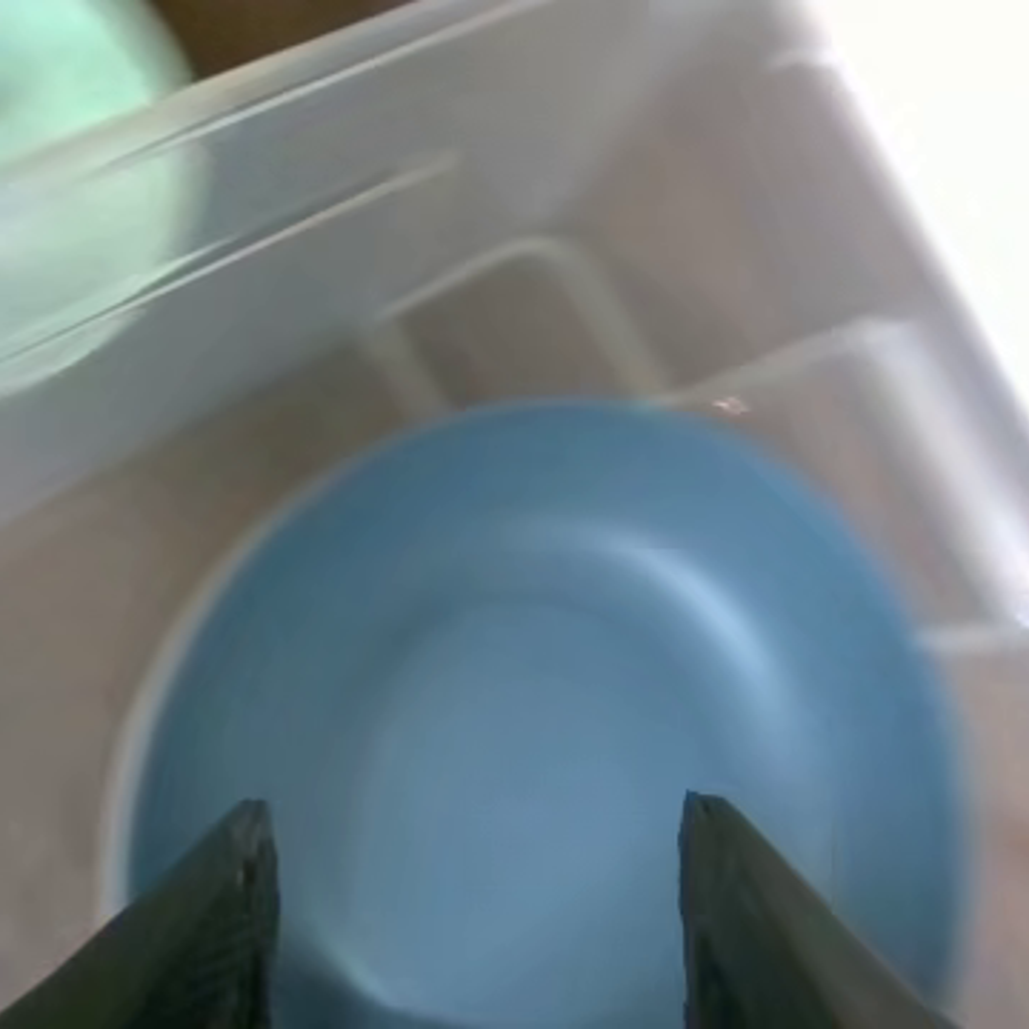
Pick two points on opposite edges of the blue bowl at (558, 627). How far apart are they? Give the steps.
Real size ≈ 20.6 cm
Edge pixels: (135, 714), (950, 714)
Size in the image = 950 − 135 = 815 px
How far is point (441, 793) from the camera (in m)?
0.253
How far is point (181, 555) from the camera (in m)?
0.258
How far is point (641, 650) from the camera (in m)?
0.274
